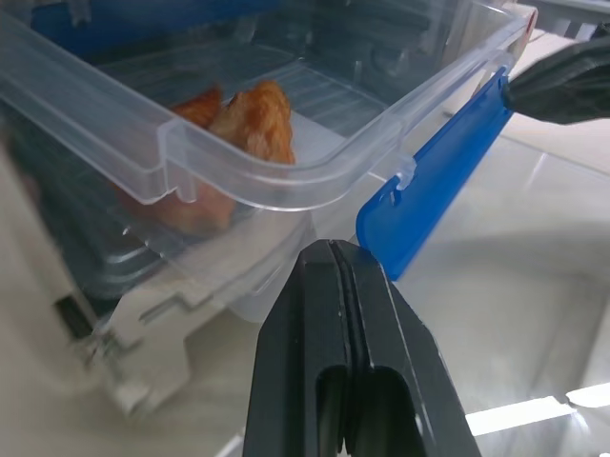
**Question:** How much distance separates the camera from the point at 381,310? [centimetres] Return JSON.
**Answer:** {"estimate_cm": 6.6}

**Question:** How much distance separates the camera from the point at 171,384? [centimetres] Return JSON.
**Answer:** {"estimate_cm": 12.8}

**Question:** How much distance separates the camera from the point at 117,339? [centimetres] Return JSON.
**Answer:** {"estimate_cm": 11.9}

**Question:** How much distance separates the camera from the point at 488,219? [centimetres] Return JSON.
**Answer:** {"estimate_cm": 23.3}

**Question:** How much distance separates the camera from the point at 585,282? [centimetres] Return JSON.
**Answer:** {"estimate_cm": 20.3}

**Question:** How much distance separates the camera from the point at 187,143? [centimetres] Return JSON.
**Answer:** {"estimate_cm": 7.9}

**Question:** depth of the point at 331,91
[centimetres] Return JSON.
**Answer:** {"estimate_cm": 26.3}

